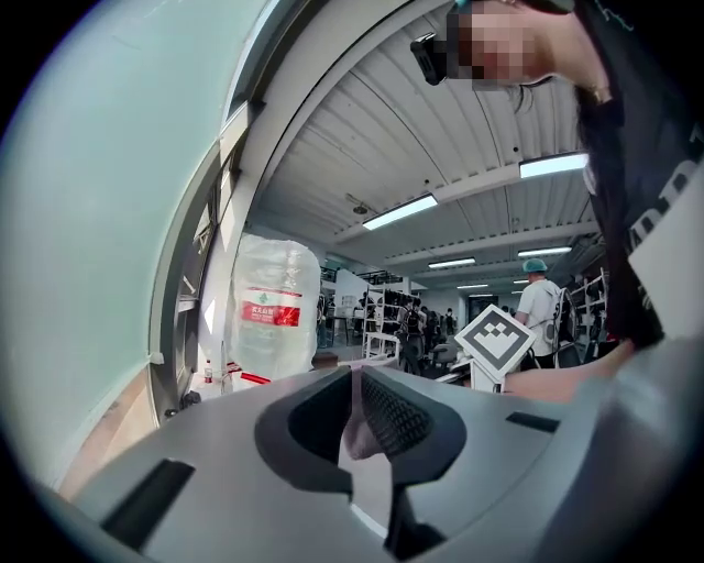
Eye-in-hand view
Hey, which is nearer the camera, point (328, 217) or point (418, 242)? Point (328, 217)
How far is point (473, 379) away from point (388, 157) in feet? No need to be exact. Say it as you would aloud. Seven feet
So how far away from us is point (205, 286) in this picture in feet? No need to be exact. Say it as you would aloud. Four feet
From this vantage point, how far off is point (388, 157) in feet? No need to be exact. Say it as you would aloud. Six feet
